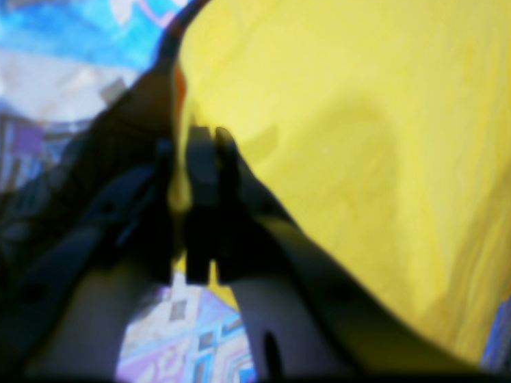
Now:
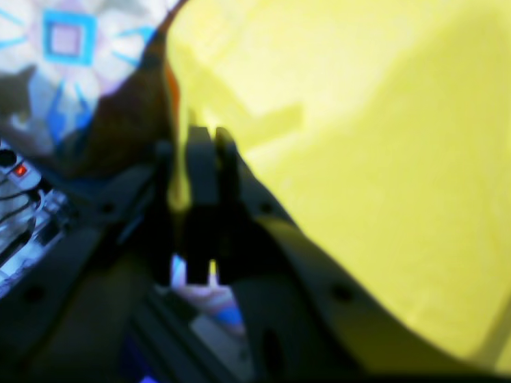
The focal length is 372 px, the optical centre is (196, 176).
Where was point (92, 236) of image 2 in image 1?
on the gripper
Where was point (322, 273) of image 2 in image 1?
on the gripper
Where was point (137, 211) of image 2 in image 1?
on the gripper
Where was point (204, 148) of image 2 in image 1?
on the gripper
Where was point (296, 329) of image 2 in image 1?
on the gripper
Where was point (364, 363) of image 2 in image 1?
on the gripper
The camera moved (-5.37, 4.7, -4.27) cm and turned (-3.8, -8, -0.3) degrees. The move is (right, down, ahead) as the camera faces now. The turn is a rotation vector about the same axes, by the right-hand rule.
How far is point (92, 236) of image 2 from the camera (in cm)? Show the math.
Same point in image 1: it moves with the camera, so can't triangulate
Depth ≈ 7.6 cm
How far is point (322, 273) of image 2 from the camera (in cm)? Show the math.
Same point in image 1: it moves with the camera, so can't triangulate
Depth ≈ 6.7 cm
